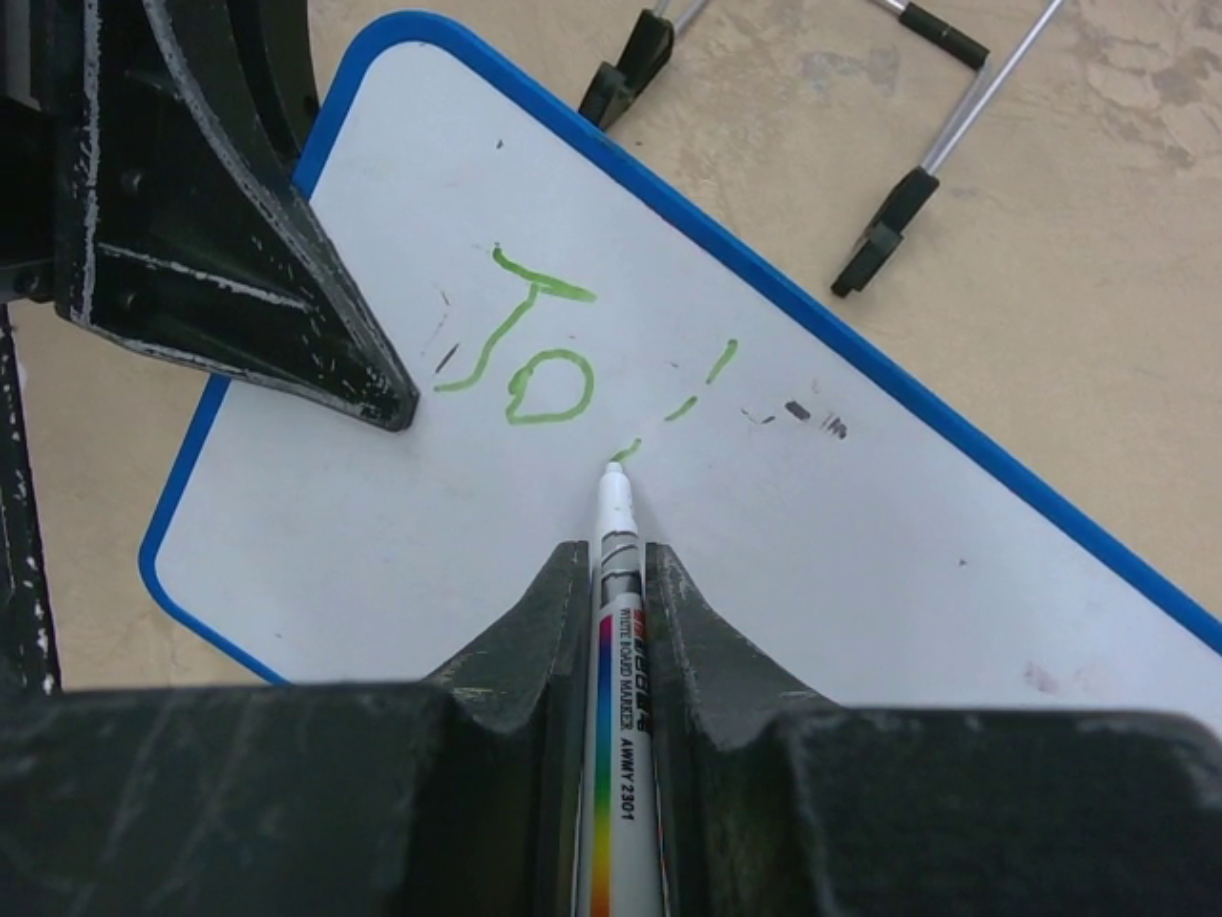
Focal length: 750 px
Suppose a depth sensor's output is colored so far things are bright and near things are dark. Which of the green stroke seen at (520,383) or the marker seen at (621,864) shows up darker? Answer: the marker
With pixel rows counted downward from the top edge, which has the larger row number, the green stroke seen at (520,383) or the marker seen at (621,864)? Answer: the marker
